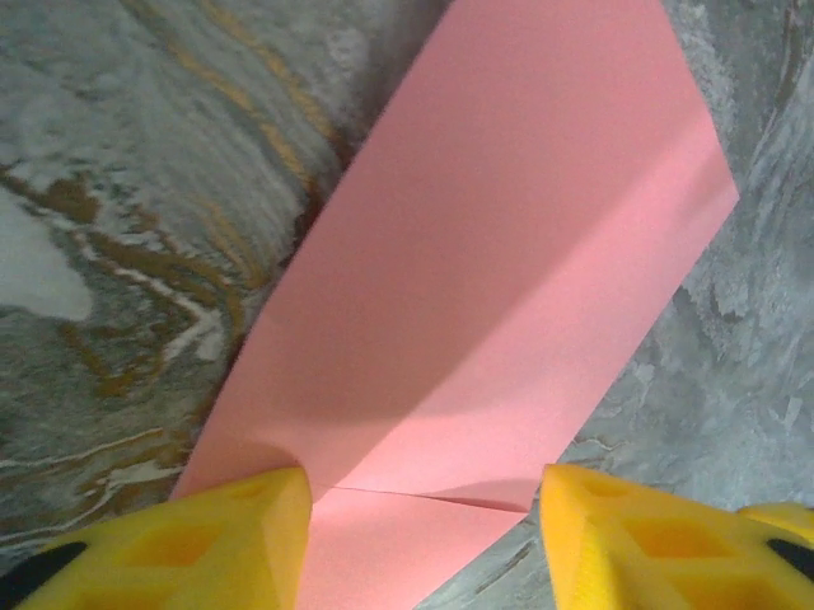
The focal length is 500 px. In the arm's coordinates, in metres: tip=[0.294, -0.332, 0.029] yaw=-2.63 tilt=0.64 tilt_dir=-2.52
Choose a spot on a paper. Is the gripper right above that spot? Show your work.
Paper: pixel (496, 254)
Spot straight below the gripper: (384, 458)
Gap right in the picture ≈ 0.026 m
Gap up in the picture ≈ 0.040 m
Picture right, in the arm's axes = (cos(yaw), sin(yaw)) = (cos(-2.63), sin(-2.63)) = (-0.872, -0.490)
Picture up, in the arm's axes = (-sin(yaw), cos(yaw)) = (0.490, -0.872)
Move = gap right × picture right + gap up × picture up = 0.026 × (-0.872, -0.490) + 0.040 × (0.490, -0.872) = (-0.003, -0.048) m
Target = tip + move = (0.294, -0.332) + (-0.003, -0.048) = (0.291, -0.380) m
Length of the move = √((-0.003)² + (-0.048)²) = 0.048 m
Lined up (within 0.02 m)? 0.048 ≥ 0.02, so no
